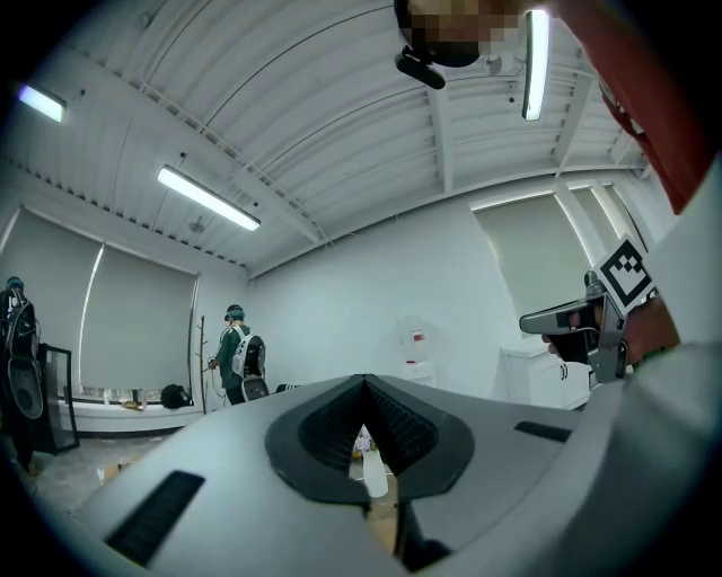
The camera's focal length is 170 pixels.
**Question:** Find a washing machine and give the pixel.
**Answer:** washing machine not visible

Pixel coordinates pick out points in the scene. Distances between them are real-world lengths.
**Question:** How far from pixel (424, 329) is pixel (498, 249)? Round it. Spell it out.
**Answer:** one hundred thirty-three centimetres

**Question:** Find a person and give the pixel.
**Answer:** (230, 348)

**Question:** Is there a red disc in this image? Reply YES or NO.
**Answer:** NO

